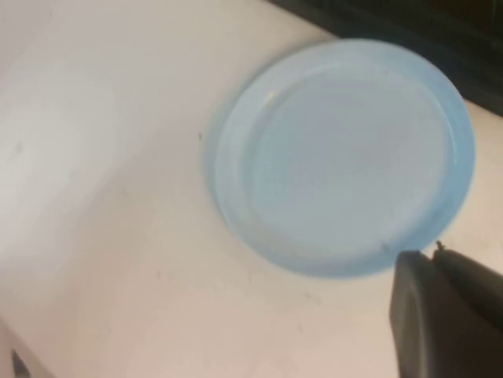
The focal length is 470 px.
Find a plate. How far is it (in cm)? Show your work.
Pixel: (346, 157)
Opposite edges: (253, 249), (435, 67)
Span in the image = sqrt((435 - 253)^2 + (249 - 67)^2) = 257 px
True span ≈ 19.0 cm
Depth = focal length * true span / span in the image = 470 * 19.0 / 257 = 34.7 cm
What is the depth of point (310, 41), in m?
0.404
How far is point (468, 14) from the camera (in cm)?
34.1
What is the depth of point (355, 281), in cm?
34.4
